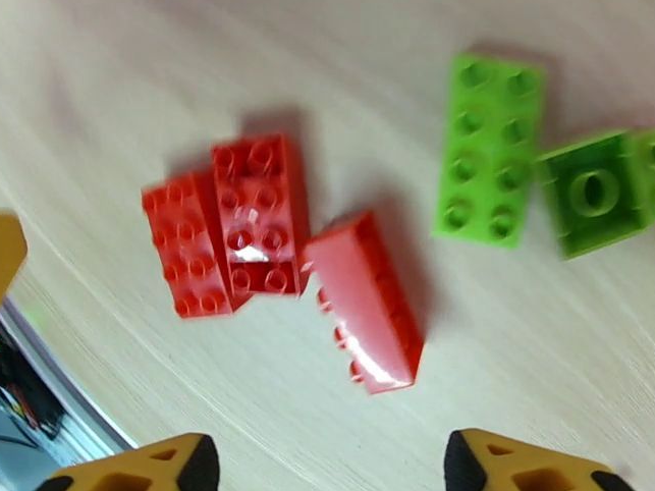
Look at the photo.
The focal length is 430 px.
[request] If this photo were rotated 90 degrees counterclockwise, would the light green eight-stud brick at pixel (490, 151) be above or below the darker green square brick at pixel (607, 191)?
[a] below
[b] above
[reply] a
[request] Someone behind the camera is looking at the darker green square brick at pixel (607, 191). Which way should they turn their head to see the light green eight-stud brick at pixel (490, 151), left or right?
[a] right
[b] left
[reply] b
